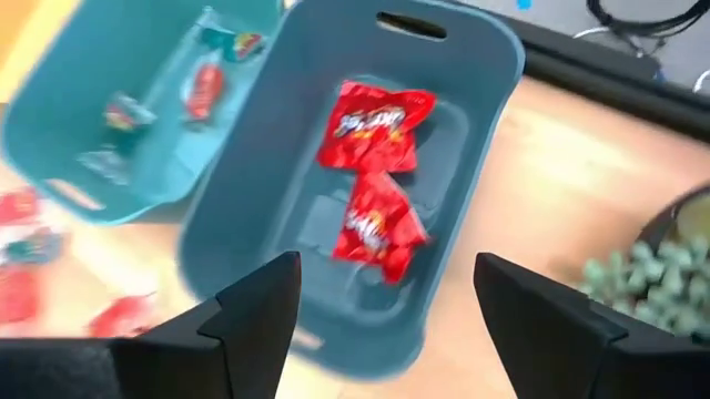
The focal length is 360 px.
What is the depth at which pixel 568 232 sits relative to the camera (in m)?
0.236

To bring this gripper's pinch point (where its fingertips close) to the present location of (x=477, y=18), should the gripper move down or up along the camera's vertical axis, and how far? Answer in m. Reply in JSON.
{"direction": "up", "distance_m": 0.118}

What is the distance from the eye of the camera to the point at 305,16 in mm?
224

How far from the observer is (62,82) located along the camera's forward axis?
264mm

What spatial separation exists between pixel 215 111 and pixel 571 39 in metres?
0.276

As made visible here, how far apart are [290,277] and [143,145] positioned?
28.5 centimetres

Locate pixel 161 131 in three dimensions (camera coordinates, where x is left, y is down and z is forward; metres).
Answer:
(0.169, -0.062, 0.311)

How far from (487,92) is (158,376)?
22.9 cm

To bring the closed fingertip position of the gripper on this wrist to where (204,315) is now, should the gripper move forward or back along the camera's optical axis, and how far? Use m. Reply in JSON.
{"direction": "back", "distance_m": 0.044}

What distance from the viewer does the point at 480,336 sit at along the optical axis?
232 millimetres

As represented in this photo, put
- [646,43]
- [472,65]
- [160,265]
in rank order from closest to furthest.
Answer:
[472,65], [160,265], [646,43]

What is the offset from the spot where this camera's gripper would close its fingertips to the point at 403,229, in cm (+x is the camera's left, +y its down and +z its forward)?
(-1.9, -0.1, 11.4)

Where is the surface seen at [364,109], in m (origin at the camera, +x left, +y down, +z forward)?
(-0.007, -0.067, 0.259)

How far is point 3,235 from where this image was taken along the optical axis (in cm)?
31.5

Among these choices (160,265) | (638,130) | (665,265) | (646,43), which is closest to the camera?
(665,265)

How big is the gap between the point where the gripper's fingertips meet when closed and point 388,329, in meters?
0.133

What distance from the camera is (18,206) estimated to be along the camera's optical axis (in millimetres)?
323

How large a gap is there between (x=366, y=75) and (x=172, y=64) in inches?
7.12

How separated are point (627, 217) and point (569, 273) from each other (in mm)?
52

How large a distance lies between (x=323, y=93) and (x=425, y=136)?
3.29 inches

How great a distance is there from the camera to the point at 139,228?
297mm

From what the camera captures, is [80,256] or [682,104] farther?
[80,256]

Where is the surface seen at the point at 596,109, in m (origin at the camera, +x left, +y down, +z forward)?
(-0.170, -0.066, 0.250)

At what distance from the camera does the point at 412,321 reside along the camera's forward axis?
213 mm

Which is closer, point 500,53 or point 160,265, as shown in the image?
point 500,53

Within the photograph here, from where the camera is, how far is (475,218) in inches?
9.80

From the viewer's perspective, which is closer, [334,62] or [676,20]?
[334,62]
